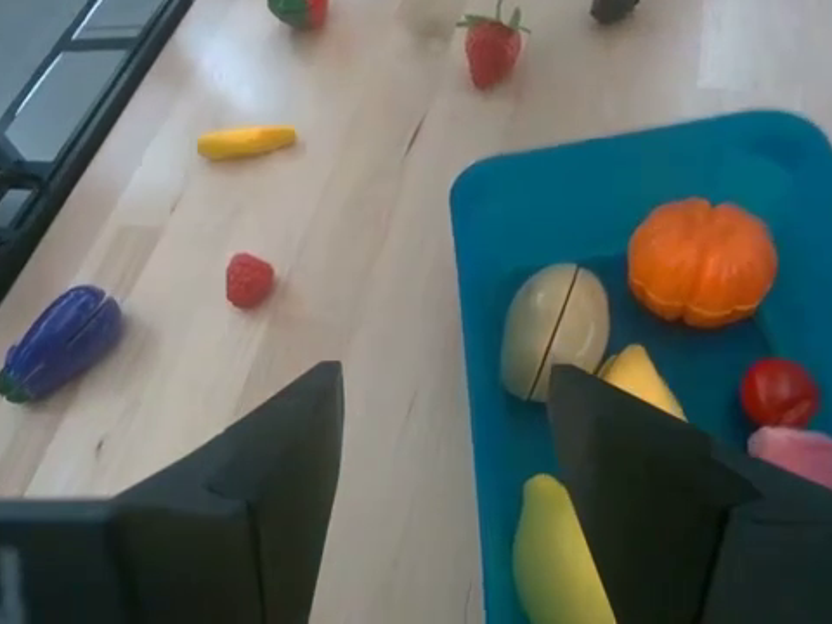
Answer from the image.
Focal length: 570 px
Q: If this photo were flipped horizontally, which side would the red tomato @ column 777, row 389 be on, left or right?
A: left
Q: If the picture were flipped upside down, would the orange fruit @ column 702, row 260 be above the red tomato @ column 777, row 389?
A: no
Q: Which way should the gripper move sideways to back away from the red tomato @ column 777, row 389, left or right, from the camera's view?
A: left
